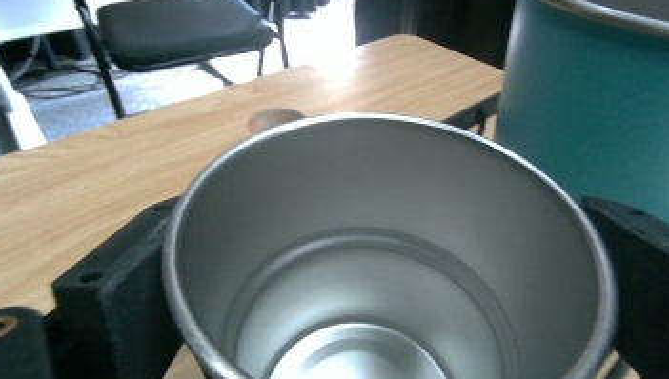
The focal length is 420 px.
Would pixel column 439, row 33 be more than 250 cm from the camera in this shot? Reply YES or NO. NO
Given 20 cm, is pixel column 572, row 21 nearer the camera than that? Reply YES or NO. YES
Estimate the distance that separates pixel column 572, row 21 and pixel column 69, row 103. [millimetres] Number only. 1813
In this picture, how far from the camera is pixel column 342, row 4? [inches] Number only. 97.1
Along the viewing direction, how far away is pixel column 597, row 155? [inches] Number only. 4.1
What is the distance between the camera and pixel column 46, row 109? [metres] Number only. 1.526
